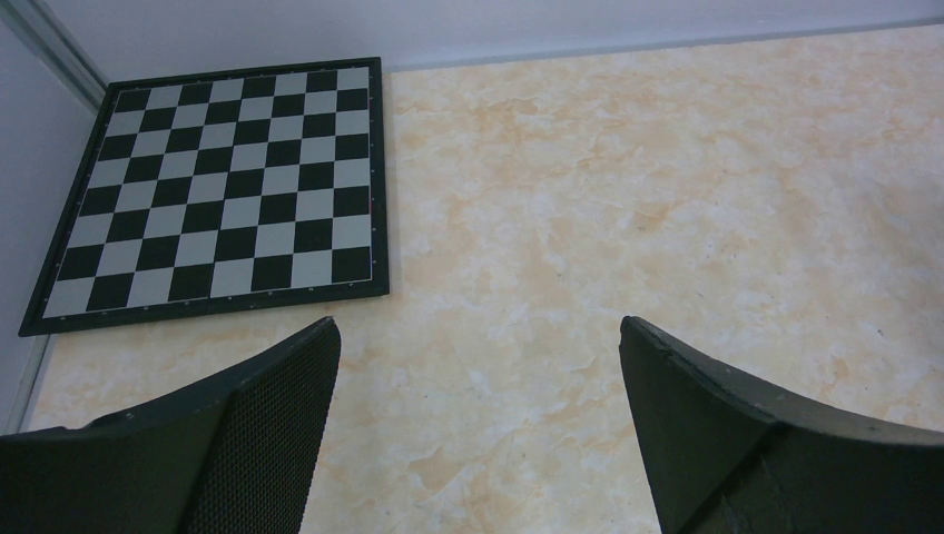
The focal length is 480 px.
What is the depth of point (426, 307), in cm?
43.5
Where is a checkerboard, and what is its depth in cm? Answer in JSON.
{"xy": [224, 217], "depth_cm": 46.1}
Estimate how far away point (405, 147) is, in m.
0.529
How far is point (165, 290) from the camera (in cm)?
42.4
